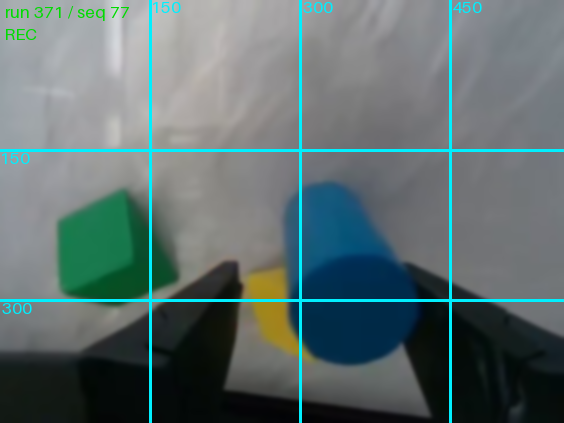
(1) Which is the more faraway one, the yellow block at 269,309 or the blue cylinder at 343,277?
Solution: the yellow block
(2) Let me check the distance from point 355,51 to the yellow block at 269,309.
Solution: around 9.5 centimeters
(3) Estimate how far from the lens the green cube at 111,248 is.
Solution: around 12.1 centimeters
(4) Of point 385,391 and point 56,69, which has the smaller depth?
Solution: point 56,69
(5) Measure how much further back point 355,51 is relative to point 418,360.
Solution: around 3.4 centimeters
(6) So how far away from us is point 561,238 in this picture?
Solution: around 14.7 centimeters
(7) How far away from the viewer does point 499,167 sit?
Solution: around 13.7 centimeters
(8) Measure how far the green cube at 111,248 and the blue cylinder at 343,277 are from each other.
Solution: around 7.9 centimeters
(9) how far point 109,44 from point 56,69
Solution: around 2.0 centimeters
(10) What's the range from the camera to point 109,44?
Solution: around 11.9 centimeters
